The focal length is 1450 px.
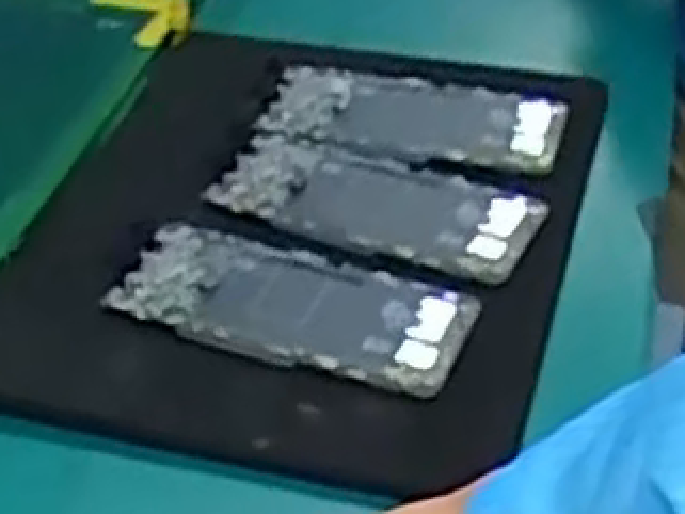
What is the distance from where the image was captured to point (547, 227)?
2.253 feet

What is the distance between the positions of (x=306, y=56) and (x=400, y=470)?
305 millimetres

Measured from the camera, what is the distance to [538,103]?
77.4 centimetres

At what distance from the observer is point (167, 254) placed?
0.662 meters

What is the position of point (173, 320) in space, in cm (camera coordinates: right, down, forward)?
(-7.4, 2.8, 63.4)

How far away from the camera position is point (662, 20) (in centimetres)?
88.6

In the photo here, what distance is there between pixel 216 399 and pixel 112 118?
229 millimetres

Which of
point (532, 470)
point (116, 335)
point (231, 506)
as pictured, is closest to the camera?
point (532, 470)

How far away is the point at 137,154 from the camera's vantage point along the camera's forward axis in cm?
71.2

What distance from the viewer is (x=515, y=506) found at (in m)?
0.414

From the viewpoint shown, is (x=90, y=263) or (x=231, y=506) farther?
(x=90, y=263)

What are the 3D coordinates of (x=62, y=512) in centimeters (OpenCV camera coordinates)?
(-11.1, 10.2, 56.7)

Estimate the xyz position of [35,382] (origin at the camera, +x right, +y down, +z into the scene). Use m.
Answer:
(-0.130, 0.053, 0.607)

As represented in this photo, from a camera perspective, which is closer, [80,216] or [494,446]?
[494,446]

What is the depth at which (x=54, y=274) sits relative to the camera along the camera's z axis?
0.643m

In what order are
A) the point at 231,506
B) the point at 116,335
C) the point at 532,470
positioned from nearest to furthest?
the point at 532,470 → the point at 231,506 → the point at 116,335

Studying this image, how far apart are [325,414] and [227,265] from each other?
0.100 m

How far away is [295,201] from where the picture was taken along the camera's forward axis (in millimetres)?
704

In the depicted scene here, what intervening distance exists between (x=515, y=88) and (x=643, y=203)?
106mm

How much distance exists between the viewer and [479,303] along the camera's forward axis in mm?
640

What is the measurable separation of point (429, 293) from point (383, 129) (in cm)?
13.8

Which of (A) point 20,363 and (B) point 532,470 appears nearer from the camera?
(B) point 532,470

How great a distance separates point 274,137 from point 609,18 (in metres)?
0.248
